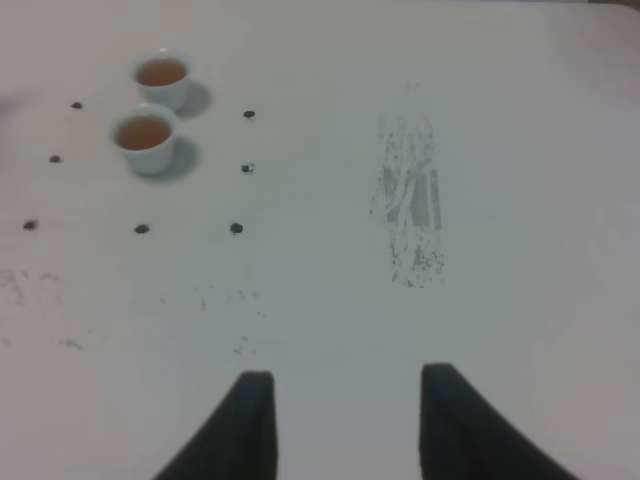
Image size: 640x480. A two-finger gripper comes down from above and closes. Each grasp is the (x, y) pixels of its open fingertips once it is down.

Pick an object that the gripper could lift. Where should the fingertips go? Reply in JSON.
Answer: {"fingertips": [[102, 165], [196, 142]]}

